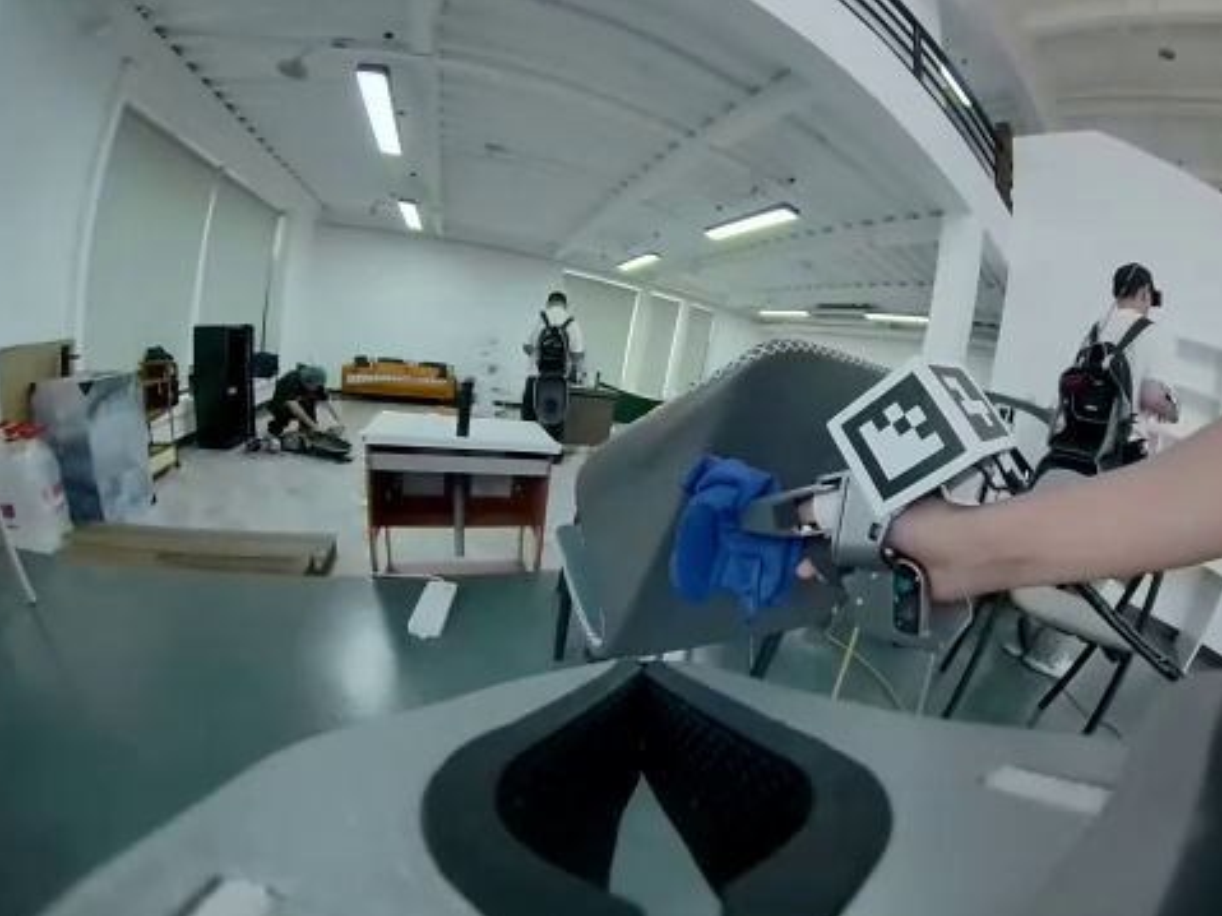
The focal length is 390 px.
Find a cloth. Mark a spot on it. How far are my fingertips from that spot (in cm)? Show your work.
Where the fingertips would meet: at (659, 657), depth ≈ 11.0 cm
Cloth: at (723, 542), depth ≈ 34.0 cm
Forward = object depth - fingertip depth = 34.0 - 11.0 = 23.0 cm
Right of the fingertips ≈ 7.3 cm
Down from the fingertips ≈ 0.3 cm
Straight-line distance = sqrt(forward^2 + right^2 + down^2) = sqrt(23.0^2 + 7.3^2 + 0.3^2) = 24.1 cm
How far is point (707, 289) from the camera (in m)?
5.233
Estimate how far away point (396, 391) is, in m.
5.132
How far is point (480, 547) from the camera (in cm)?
195.1
